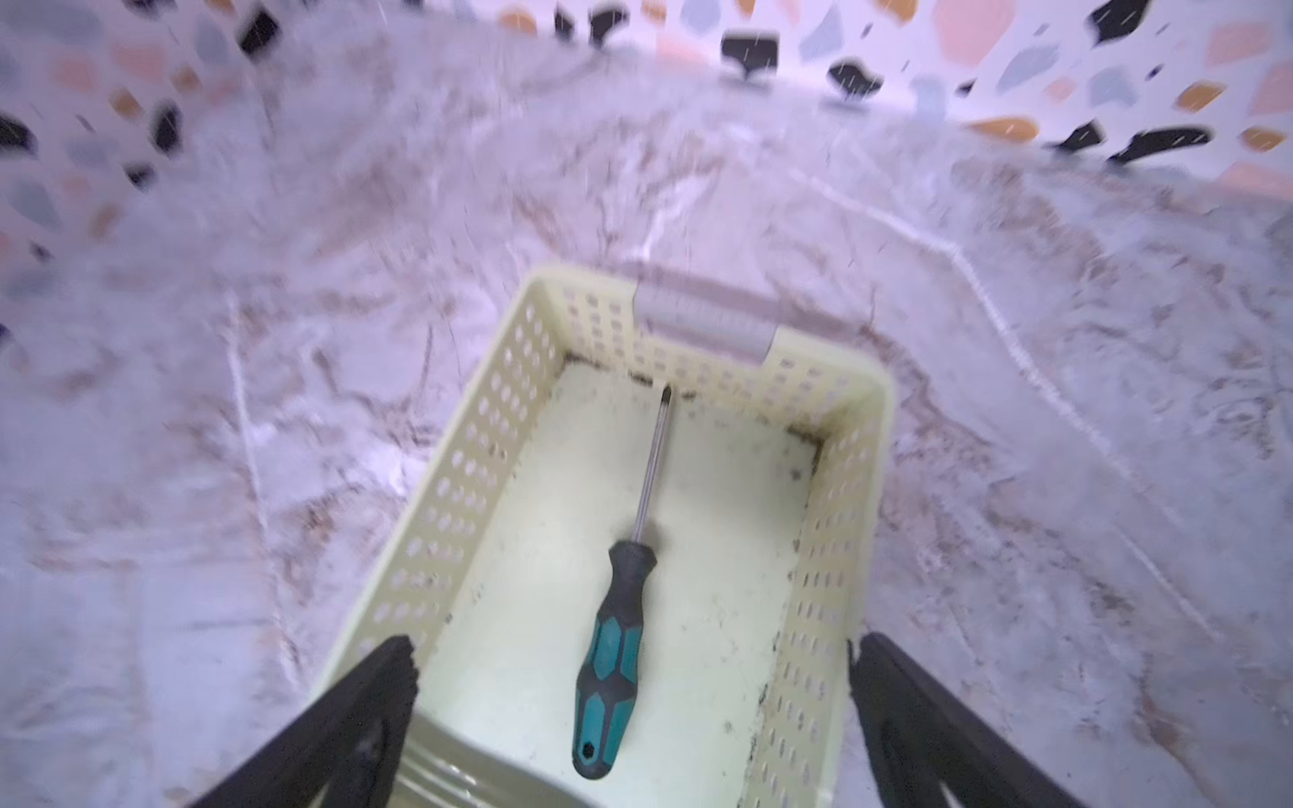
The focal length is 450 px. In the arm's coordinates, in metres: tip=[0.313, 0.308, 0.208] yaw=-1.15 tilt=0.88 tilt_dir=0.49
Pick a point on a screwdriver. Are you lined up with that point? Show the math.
Screwdriver: at (608, 675)
Going straight down, the gripper lands at: (660, 626)
Error right in the picture ~ -0.026 m
Error up in the picture ~ -0.020 m
Picture right, in the arm's axes = (cos(yaw), sin(yaw)) = (cos(-1.15), sin(-1.15)) = (0.408, -0.913)
Picture up, in the arm's axes = (-sin(yaw), cos(yaw)) = (0.913, 0.408)
Move = error right * picture right + error up * picture up = -0.026 * (0.408, -0.913) + (-0.020) * (0.913, 0.408) = (-0.029, 0.016) m
New position = tip + move = (0.313, 0.308) + (-0.029, 0.016) = (0.284, 0.324) m
Length of the move = sqrt((-0.029)**2 + 0.016**2) = 0.033 m
Lined up (within 0.02 m)? 0.033 >= 0.02, so no
